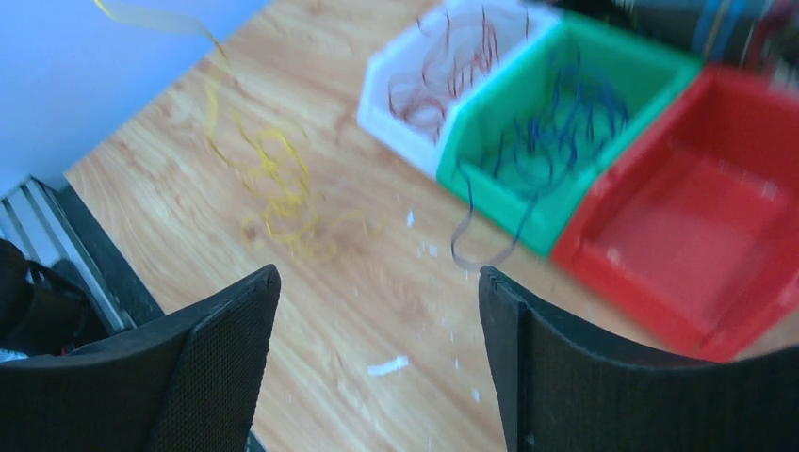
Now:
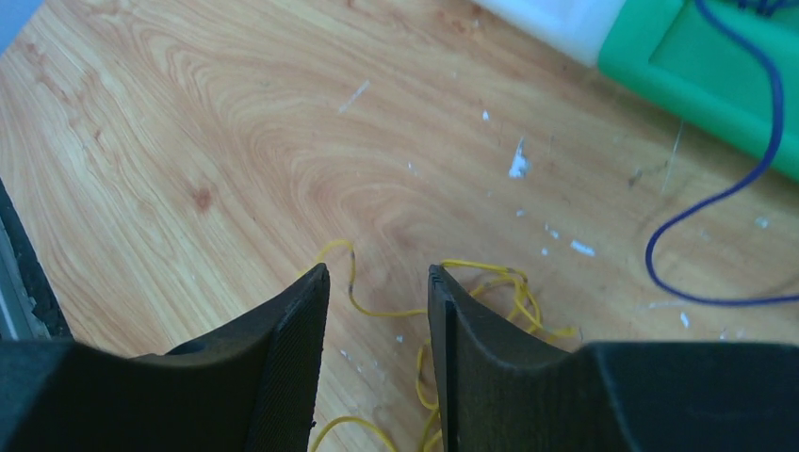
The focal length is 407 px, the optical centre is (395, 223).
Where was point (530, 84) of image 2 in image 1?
[418, 186]
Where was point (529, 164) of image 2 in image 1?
[415, 219]
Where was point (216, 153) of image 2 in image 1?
[260, 211]
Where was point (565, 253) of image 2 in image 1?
[427, 253]
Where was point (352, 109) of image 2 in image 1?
[337, 193]
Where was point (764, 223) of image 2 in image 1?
[494, 240]
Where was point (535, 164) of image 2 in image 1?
[417, 219]
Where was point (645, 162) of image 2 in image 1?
[458, 219]
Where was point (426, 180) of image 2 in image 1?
[371, 225]
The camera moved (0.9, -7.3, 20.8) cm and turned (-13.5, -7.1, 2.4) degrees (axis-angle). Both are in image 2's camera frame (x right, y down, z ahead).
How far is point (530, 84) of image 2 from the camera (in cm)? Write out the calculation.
Match in image 1: (418, 186)
Lens distortion: small
With the camera's turn undone = (418, 186) rotated by (13.5, 7.1, -2.4) degrees = (468, 82)
Disparity in x = 468 - 530 = -62 px
Pixels from centre = 468 - 395 = 73 px
Depth = (focal length * move right - pixels from centre * move ahead) / disparity = (407 * 0.9 - 73 * 20.8) / (-62) = (366.3 - 1518.4) / (-62) = -1152.1 / (-62) = 18.6 cm
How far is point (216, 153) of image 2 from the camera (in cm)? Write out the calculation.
Match in image 1: (260, 211)
Lens distortion: small
With the camera's turn undone = (260, 211) rotated by (13.5, 7.1, -2.4) degrees = (308, 119)
Disparity in x = 308 - 216 = 92 px
Pixels from centre = 308 - 395 = -87 px
Depth = (focal length * move right - pixels from centre * move ahead) / disparity = (407 * 0.9 - (-87) * 20.8) / 92 = (366.3 - (-1809.6)) / 92 = 2175.9 / 92 = 23.7 cm
